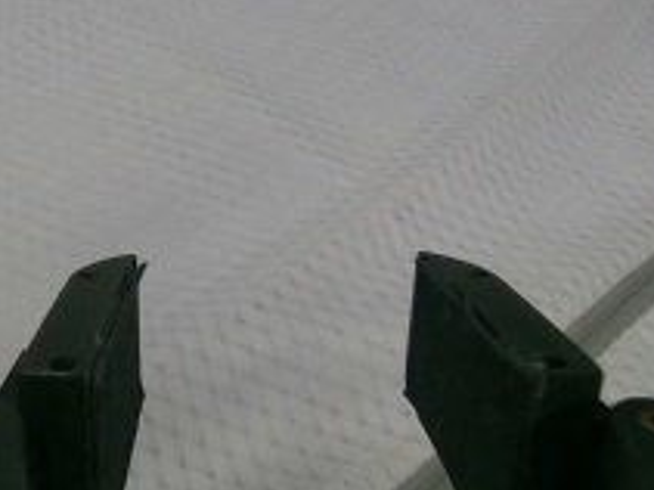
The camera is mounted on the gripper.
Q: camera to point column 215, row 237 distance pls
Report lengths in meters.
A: Approx. 0.198 meters
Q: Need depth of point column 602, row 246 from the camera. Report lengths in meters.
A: Approx. 0.220 meters
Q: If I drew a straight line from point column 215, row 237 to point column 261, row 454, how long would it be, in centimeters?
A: Approx. 6.8 centimeters
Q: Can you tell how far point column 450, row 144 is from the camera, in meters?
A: Approx. 0.240 meters
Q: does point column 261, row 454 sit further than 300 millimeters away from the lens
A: No
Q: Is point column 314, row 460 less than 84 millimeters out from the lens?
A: No
